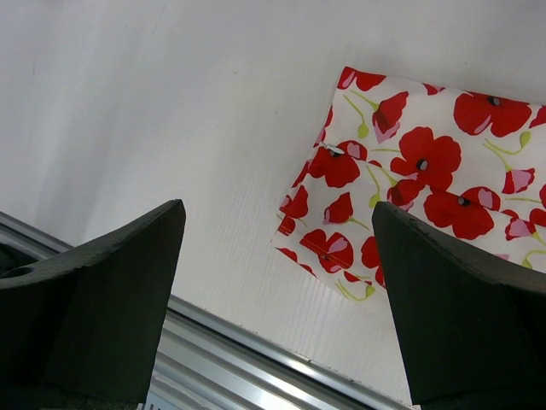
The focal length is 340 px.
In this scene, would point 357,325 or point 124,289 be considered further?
point 357,325

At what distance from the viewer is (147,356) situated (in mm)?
110

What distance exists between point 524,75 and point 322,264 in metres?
0.239

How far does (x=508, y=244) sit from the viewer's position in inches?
10.68

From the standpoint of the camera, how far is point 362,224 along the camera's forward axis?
12.28 inches

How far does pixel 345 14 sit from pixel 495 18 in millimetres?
135

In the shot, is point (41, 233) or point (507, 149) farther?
point (41, 233)

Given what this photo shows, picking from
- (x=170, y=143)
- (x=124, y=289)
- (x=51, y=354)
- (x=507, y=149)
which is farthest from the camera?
(x=170, y=143)

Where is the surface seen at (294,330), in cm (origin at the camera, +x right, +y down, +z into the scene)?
(2.3, 13.9, 34.3)

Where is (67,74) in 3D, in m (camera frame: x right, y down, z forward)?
(-0.295, -0.172, 0.486)

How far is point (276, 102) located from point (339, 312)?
229mm

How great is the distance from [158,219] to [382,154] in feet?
0.789

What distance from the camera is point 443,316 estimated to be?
0.090 metres

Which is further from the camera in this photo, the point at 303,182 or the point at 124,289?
the point at 303,182

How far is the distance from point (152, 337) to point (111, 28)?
486mm

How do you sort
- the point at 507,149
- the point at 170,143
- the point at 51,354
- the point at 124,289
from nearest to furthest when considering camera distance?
the point at 51,354
the point at 124,289
the point at 507,149
the point at 170,143

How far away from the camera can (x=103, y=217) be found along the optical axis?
0.437m

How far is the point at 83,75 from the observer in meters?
0.476

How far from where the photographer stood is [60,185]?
0.466m

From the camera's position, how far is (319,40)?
1.155 ft

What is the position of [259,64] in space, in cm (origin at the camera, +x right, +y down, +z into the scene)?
(-1.4, -14.6, 37.8)

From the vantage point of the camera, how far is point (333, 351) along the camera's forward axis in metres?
0.326

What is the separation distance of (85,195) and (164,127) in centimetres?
14.6
